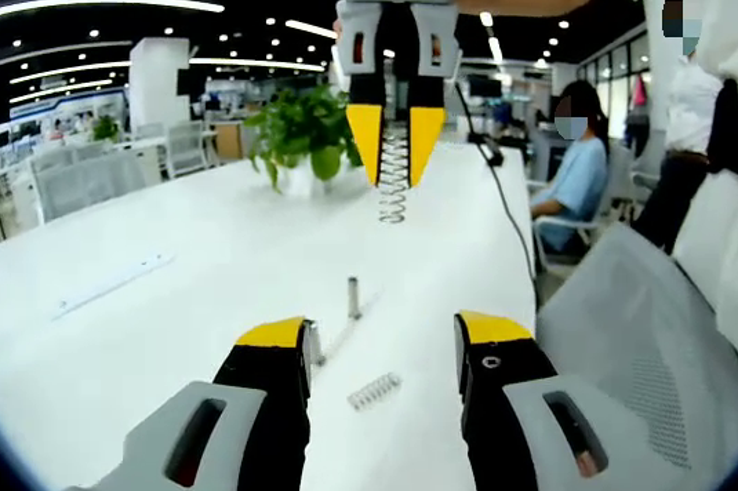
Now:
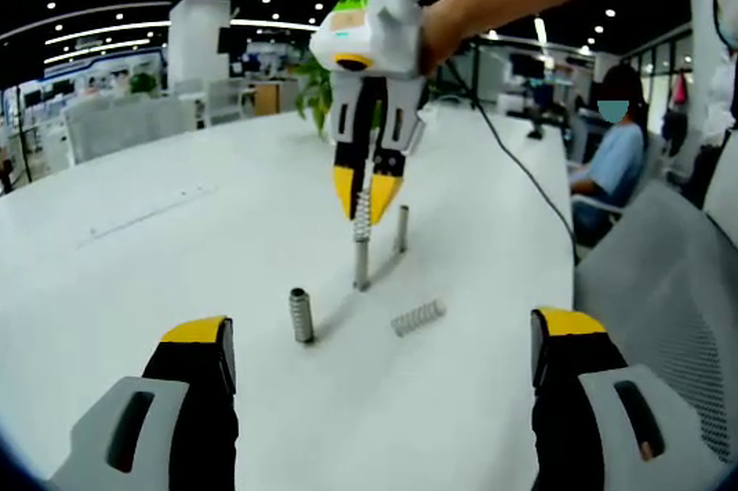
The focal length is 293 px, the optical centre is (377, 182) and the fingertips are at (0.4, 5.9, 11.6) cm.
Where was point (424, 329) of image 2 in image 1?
[381, 402]
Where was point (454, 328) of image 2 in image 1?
[410, 399]
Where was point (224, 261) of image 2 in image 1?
[191, 336]
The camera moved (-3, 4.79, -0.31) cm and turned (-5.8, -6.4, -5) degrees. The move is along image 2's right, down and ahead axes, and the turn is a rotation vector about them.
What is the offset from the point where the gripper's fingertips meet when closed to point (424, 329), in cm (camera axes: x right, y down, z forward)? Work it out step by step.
In image 1: (381, 402)
Lens distortion: too large to triangulate
Estimated depth ≈ 23.7 cm
Right of the camera ≈ 4.2 cm
Down from the camera ≈ 13.2 cm
Offset = (right, down, depth) − fingertips = (4.2, 13.2, 23.7) − (0.4, 5.9, 11.6) = (3.8, 7.3, 12.1) cm
Between the fingers? no
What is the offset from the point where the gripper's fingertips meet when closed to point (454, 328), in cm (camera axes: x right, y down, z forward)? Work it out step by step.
In image 1: (410, 399)
Lens distortion: too large to triangulate
Estimated depth ≈ 23.7 cm
Right of the camera ≈ 7.0 cm
Down from the camera ≈ 13.4 cm
Offset = (right, down, depth) − fingertips = (7.0, 13.4, 23.7) − (0.4, 5.9, 11.6) = (6.6, 7.5, 12.1) cm
Between the fingers? no
